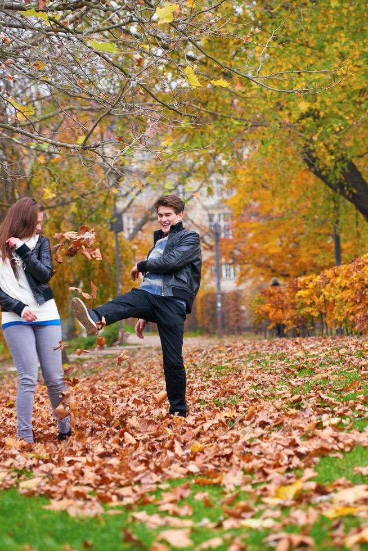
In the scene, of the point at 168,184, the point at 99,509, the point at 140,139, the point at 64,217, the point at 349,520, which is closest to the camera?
the point at 349,520

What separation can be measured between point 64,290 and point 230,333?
580 inches

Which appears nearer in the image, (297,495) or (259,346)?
(297,495)

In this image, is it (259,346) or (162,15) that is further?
(259,346)

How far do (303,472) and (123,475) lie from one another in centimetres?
113

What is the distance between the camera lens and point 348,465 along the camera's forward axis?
3.88 meters

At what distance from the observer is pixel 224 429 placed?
5.28 metres

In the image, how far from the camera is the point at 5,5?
743 centimetres

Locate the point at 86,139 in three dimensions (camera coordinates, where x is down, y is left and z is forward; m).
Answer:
(-1.36, 0.98, 6.54)

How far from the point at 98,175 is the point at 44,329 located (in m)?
7.73

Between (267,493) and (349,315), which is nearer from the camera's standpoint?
(267,493)

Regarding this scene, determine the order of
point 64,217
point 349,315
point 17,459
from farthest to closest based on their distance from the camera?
point 64,217 > point 349,315 > point 17,459

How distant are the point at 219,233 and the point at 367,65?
16.8 m

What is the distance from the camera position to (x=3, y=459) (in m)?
4.98

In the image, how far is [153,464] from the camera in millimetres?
4336

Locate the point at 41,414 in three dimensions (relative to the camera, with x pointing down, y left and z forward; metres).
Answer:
(1.65, 1.69, 7.75)

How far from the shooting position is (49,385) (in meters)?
5.60

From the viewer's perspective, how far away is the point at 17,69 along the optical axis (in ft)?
24.6

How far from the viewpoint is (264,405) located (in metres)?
5.96

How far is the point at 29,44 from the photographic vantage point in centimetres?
725

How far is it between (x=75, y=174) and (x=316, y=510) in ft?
39.5

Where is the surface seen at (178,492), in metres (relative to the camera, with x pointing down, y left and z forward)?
(1.25, 0.03, 3.75)

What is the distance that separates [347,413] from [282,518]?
2.10 metres
